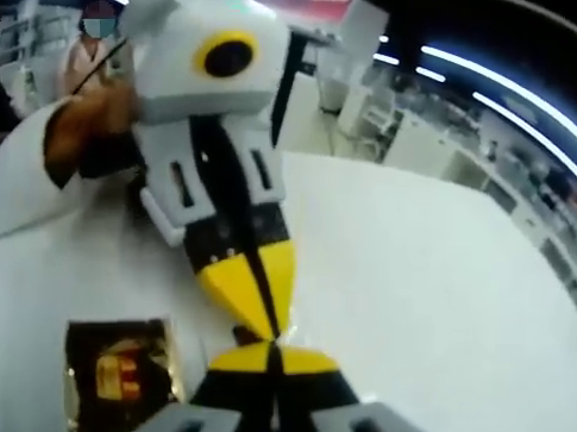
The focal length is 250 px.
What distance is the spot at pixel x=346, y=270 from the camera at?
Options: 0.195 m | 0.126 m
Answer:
0.195 m
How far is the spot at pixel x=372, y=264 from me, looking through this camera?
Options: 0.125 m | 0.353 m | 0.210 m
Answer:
0.210 m
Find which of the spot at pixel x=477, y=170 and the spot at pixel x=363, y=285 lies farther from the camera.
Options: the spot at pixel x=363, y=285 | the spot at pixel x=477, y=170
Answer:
the spot at pixel x=477, y=170
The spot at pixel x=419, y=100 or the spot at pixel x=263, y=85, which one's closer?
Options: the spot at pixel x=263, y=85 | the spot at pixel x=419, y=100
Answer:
the spot at pixel x=263, y=85
